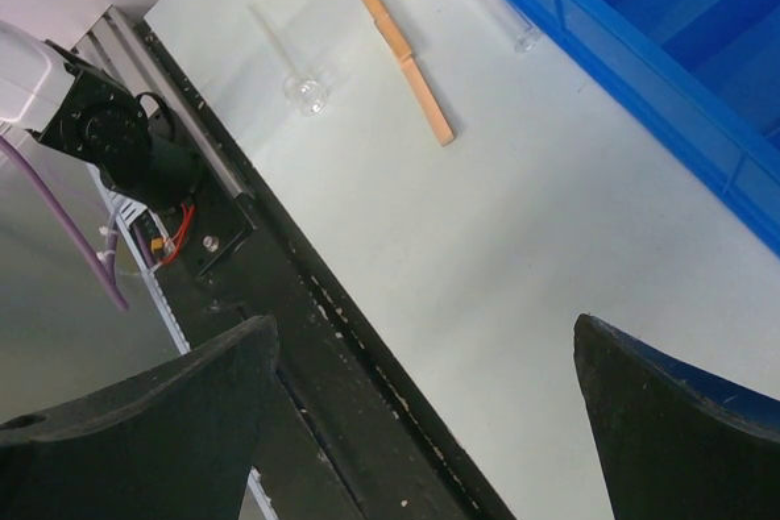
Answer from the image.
Suppose a toy car drives from the blue divided tray at (716, 44) straight to the photo's left side. Does it have to cross the middle of the photo?
Yes.
Going by the picture, should the blue divided tray at (716, 44) be shifted left or right to make it less off-centre?
Left.
